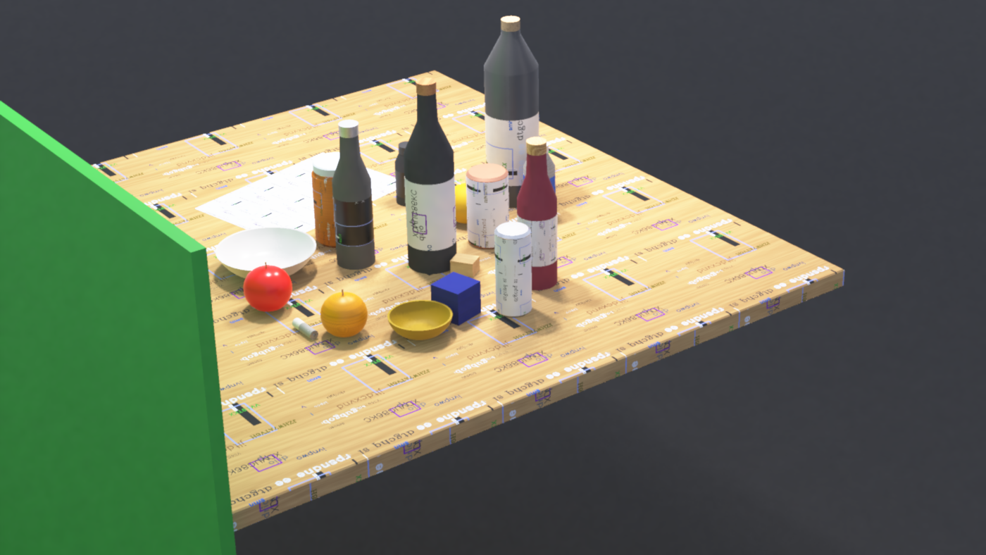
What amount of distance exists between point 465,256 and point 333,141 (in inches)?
22.52

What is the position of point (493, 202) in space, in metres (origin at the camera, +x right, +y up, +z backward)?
(0.001, 0.116, -2.938)

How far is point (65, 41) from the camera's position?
6.239 m

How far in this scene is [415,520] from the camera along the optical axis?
3.731 m

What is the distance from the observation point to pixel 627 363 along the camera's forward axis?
267.5cm

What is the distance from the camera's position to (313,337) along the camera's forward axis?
2724 millimetres

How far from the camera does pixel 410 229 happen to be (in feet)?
9.481

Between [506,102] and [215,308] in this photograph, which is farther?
[506,102]

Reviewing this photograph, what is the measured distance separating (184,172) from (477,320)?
0.752 meters

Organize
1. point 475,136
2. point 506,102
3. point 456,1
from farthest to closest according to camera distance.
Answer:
1. point 456,1
2. point 475,136
3. point 506,102

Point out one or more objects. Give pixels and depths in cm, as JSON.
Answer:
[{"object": "bottle", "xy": [510, 103], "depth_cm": 302.9}]

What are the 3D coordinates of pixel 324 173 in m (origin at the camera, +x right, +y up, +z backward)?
(-0.261, 0.161, -2.934)

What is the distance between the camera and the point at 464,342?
8.897ft

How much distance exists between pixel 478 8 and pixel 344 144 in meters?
3.686

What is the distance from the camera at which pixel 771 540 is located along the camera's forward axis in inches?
143.65

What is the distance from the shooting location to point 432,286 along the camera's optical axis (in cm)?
276.2

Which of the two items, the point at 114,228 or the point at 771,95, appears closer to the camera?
the point at 114,228

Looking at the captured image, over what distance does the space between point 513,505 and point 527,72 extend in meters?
1.088
